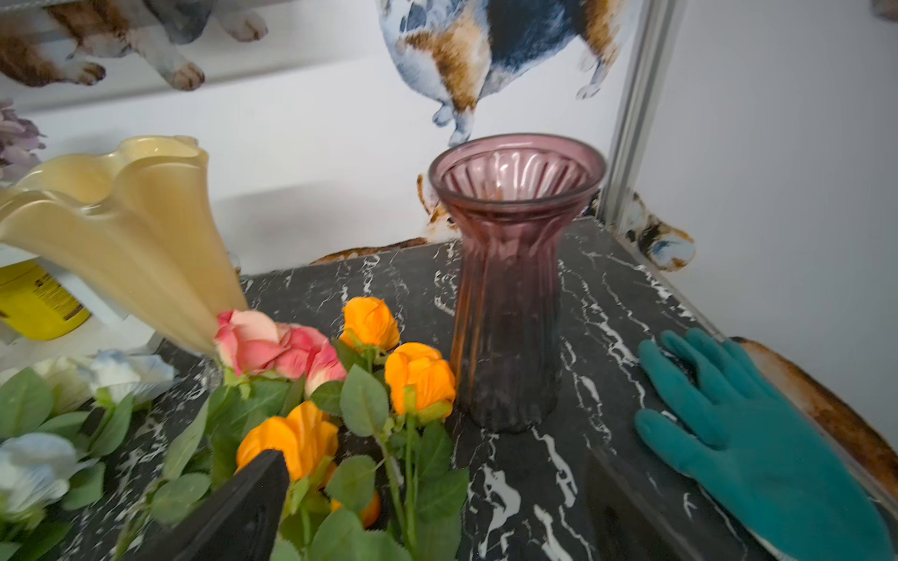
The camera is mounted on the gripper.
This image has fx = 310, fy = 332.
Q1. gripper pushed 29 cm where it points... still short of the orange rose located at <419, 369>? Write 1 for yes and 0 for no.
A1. 0

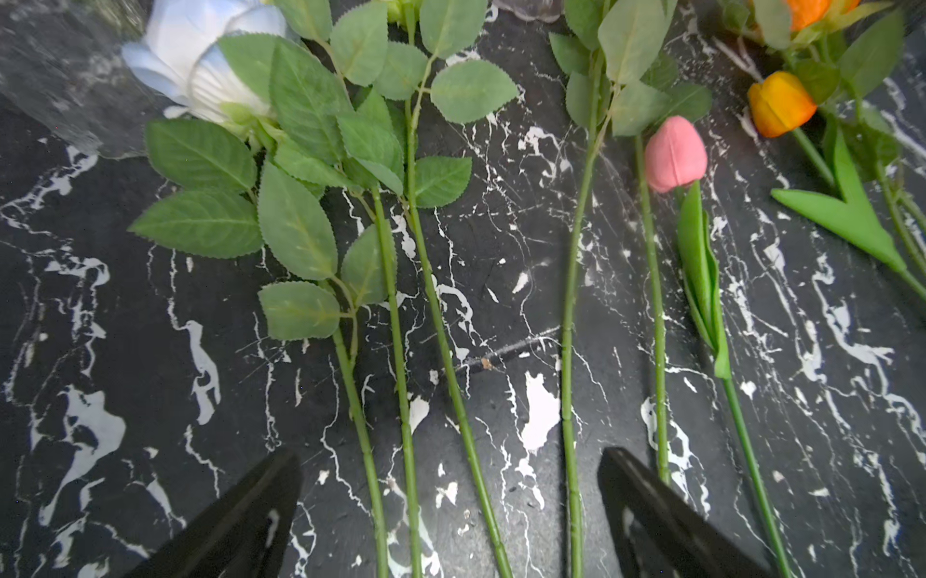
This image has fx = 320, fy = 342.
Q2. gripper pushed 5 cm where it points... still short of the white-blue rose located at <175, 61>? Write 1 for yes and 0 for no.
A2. 1

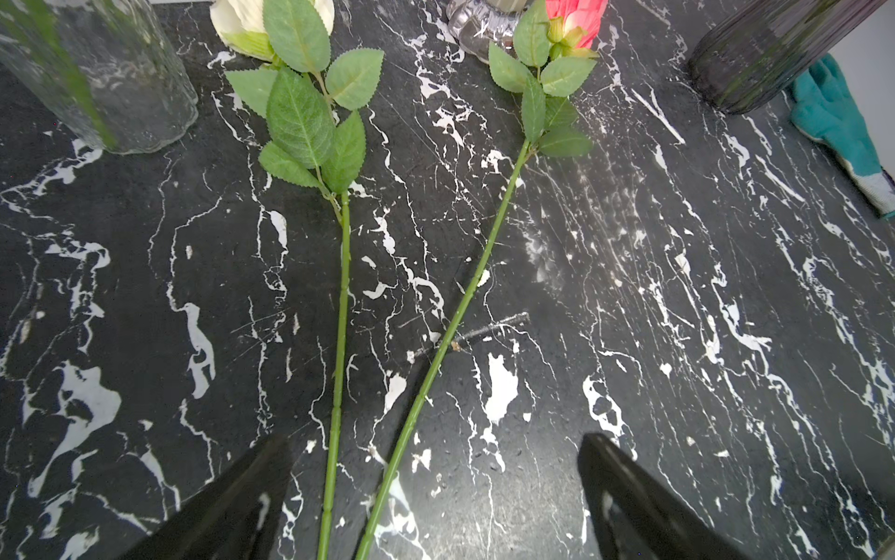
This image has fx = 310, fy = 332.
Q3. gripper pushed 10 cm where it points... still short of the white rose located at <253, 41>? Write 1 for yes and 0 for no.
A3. 1

